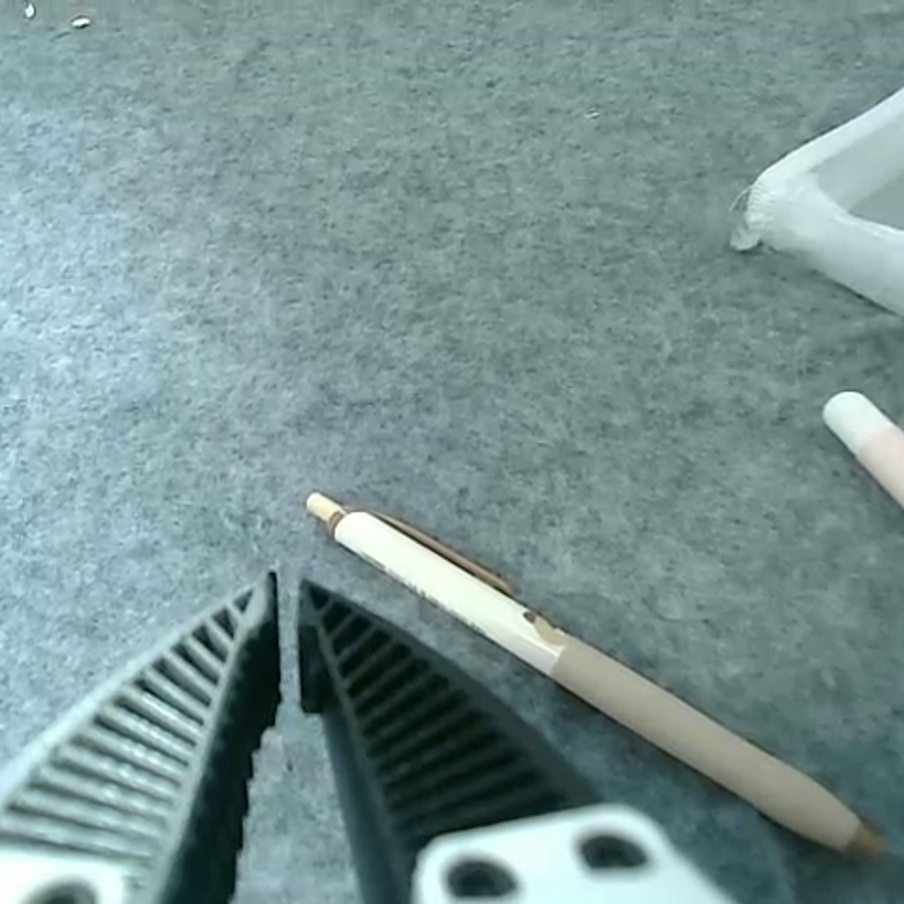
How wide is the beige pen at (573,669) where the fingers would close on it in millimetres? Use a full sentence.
To fit around the beige pen at (573,669), the fingers should spread 10 millimetres.
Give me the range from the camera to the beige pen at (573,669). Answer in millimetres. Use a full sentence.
The z-distance from the camera to the beige pen at (573,669) is 169 millimetres.
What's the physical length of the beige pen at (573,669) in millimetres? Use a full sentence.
At its longest, the beige pen at (573,669) measures roughly 134 millimetres.
